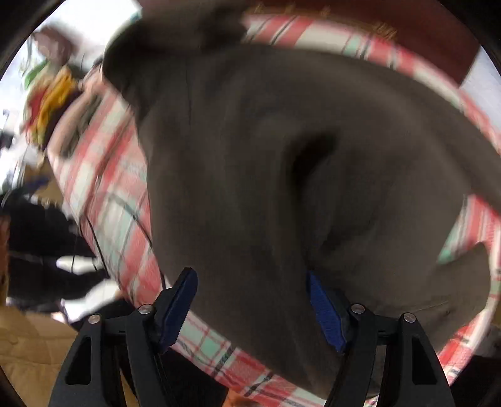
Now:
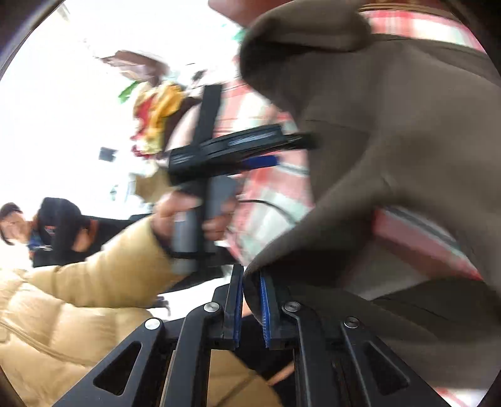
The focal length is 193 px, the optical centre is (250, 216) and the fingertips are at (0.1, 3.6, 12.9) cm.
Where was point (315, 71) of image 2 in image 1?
[168, 72]
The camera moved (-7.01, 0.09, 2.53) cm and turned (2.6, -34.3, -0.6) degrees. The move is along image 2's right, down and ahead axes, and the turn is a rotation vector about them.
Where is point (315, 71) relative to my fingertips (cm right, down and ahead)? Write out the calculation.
In image 1: (168, 72)
Lens distortion: too large to triangulate
Depth by eye ≈ 19.9 cm
Right of the camera ≈ 8.9 cm
Down from the camera ≈ -20.0 cm
From the fingertips = (right, down, depth) - fingertips = (8.9, -20.0, 19.9) - (0.1, 3.6, 12.9) = (8.8, -23.6, 7.0) cm
Between the fingers? no
